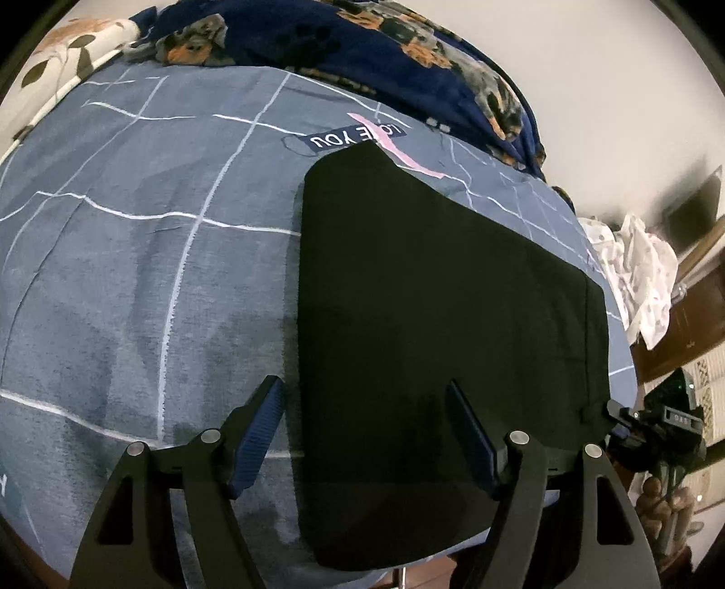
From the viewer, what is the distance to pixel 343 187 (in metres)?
0.16

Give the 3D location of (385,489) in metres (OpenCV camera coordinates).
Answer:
(0.009, 0.078, 0.101)

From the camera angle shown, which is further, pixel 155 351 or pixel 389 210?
pixel 389 210

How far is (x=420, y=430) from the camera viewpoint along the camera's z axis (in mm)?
116

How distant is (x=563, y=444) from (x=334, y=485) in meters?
0.18

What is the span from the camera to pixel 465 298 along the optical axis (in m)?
0.16

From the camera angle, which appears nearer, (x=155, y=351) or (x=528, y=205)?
(x=155, y=351)

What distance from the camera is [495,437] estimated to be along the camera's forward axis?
0.07 meters

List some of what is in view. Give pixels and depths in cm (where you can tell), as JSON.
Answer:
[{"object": "blue-grey bedsheet", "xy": [136, 272], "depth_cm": 11.0}, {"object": "dark blue flowered blanket", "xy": [363, 50]}, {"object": "white flowered pillow", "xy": [68, 55]}]

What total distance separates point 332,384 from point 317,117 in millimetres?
257

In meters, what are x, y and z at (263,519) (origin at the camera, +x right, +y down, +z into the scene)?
(-0.045, 0.096, 0.092)

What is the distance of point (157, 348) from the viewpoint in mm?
104

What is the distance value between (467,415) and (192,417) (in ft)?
0.37

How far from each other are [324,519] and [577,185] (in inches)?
43.20

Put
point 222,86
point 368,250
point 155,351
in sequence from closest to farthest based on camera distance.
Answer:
1. point 155,351
2. point 368,250
3. point 222,86

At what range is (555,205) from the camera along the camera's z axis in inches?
20.51

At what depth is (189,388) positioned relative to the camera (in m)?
0.10

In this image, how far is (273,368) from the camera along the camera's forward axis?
0.418ft
